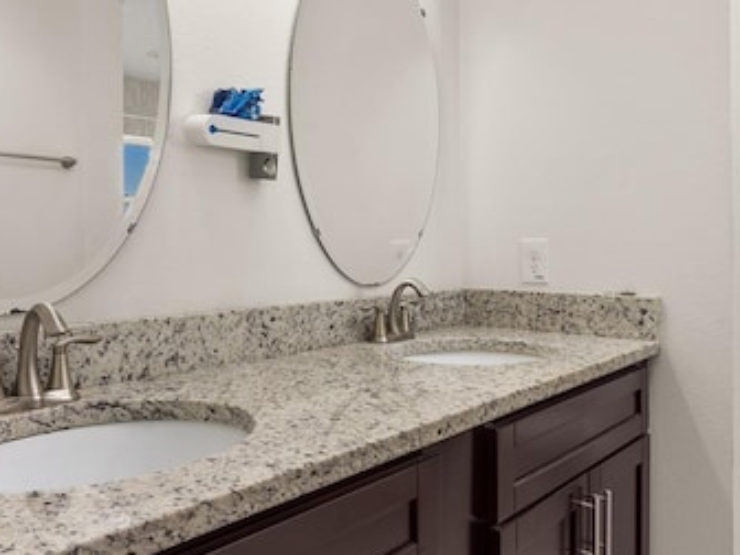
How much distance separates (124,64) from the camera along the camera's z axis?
119 cm

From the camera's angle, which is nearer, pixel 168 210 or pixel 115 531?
pixel 115 531

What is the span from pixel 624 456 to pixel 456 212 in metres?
0.85

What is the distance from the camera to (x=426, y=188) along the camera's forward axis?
197 centimetres

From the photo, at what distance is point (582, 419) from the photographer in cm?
141

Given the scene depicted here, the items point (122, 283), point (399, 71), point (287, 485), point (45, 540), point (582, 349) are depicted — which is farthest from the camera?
point (399, 71)

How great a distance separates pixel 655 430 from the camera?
5.82ft

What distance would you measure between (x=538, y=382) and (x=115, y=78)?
917 mm

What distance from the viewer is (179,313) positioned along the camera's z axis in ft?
4.22

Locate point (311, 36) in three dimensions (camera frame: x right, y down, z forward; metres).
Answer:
(-0.14, -0.58, 1.61)

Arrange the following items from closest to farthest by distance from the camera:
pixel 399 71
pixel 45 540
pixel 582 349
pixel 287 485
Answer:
pixel 45 540, pixel 287 485, pixel 582 349, pixel 399 71

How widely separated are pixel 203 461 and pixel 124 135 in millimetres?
706

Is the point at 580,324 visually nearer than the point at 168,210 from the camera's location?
No

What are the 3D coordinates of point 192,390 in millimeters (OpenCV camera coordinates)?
(-287, 183, 1072)

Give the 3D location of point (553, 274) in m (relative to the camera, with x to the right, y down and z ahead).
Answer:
(0.51, -0.01, 1.94)

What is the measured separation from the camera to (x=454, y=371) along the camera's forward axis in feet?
4.30

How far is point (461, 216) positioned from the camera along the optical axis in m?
2.12

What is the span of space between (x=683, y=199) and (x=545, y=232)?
1.20ft

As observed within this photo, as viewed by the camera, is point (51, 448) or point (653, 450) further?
point (653, 450)

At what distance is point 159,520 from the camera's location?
0.57 m

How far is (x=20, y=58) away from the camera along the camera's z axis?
1.05 m

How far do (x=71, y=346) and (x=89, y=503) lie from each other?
508mm

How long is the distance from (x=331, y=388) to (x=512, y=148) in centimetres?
117
